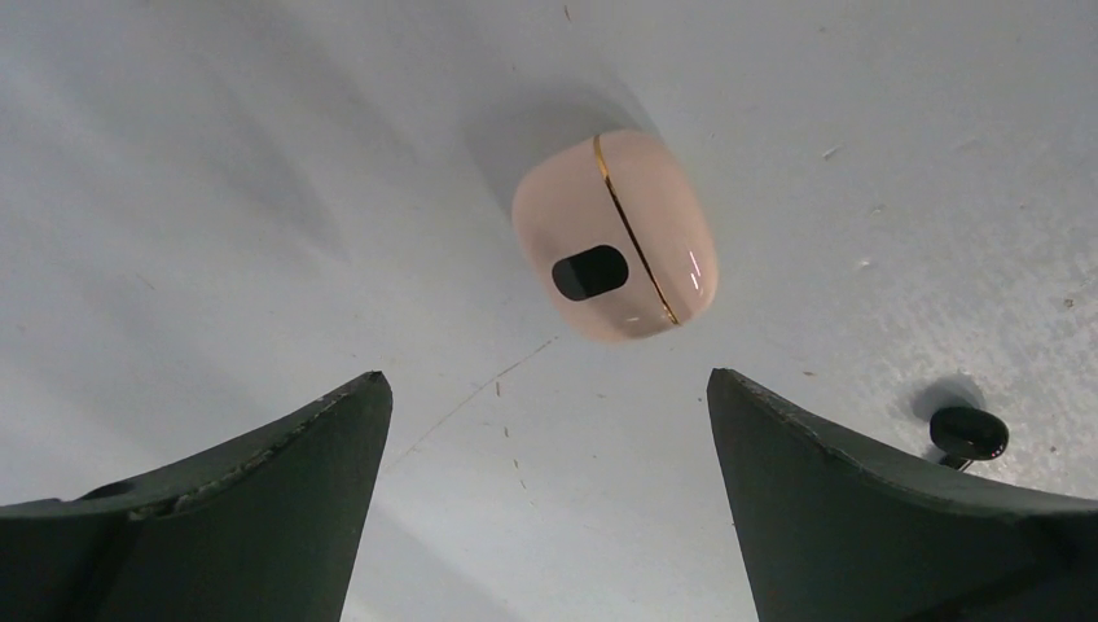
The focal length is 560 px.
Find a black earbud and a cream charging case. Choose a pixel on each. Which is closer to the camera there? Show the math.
Black earbud: pixel (970, 434), depth ≈ 16.0 cm
Cream charging case: pixel (611, 230), depth ≈ 13.0 cm
Comparison: 13.0 < 16.0
Closer to the camera: cream charging case
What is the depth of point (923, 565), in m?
0.062
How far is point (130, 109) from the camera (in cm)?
15.8
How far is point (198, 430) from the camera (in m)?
0.227
